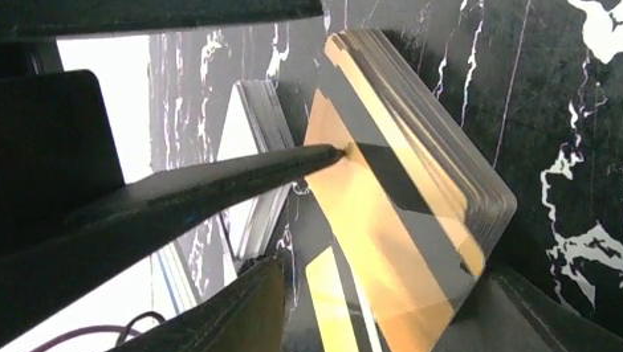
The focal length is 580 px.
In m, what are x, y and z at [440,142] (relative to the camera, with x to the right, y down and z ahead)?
(0.034, -0.009, 0.146)

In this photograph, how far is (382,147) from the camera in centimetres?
15.8

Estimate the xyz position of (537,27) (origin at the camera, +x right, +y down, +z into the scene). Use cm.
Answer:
(5.1, -3.4, 12.6)

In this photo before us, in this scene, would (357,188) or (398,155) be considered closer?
(398,155)

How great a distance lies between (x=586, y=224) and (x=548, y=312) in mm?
29

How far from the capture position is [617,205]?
0.109 m

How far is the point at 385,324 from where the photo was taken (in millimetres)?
162

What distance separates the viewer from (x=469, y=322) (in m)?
0.158

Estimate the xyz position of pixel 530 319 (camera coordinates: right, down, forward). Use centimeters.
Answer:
(3.8, 2.5, 9.5)

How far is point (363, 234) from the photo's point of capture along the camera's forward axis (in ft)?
0.562

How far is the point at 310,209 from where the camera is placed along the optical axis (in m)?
0.261

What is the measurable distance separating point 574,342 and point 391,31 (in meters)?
0.125

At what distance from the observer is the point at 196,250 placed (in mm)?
502

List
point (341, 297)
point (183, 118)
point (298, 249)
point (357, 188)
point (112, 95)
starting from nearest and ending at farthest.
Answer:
point (357, 188) < point (341, 297) < point (298, 249) < point (183, 118) < point (112, 95)

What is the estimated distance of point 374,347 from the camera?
0.213m

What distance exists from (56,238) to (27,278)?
0.035 feet

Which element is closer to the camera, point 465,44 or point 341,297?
point 465,44

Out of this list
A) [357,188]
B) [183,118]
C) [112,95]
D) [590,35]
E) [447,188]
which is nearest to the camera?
[590,35]

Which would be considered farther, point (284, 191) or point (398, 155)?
point (284, 191)

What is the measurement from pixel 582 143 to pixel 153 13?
0.105 m

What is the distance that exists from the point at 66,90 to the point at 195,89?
0.896 ft

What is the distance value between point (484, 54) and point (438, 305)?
0.213 feet

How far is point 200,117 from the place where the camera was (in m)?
0.443
